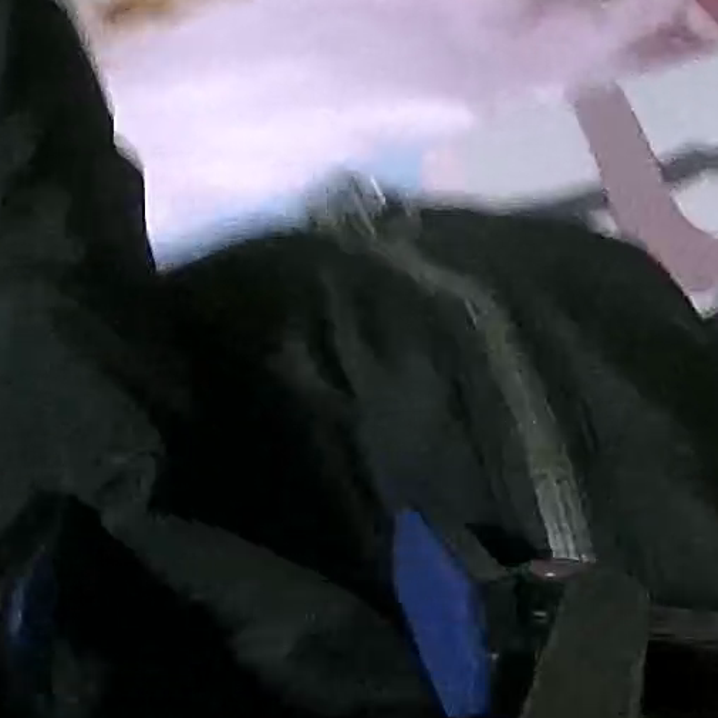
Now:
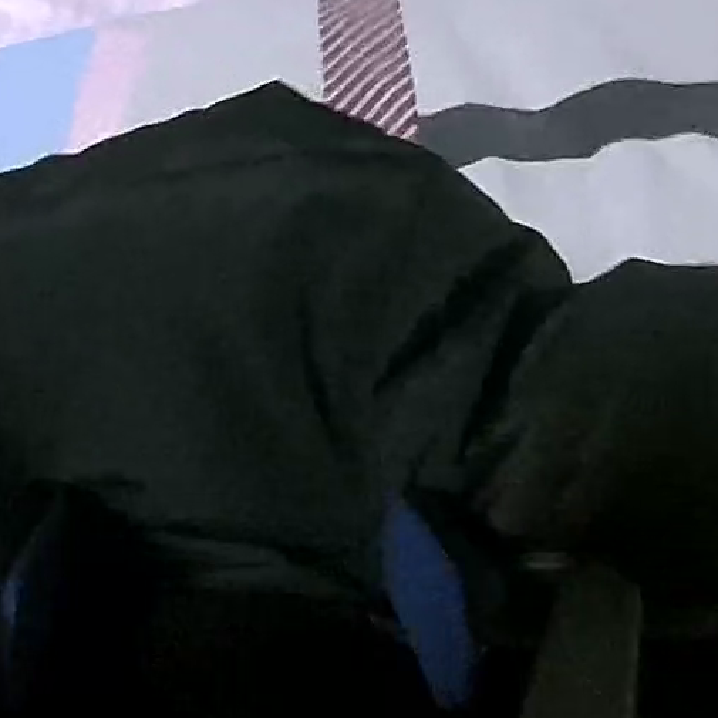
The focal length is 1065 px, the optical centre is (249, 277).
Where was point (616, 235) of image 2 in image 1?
out of view
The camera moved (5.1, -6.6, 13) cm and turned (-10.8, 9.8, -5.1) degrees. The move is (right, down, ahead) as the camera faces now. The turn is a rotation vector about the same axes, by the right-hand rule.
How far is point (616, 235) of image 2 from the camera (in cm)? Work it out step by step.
Match in image 1: out of view, so can't triangulate
Depth ≈ 22.5 cm
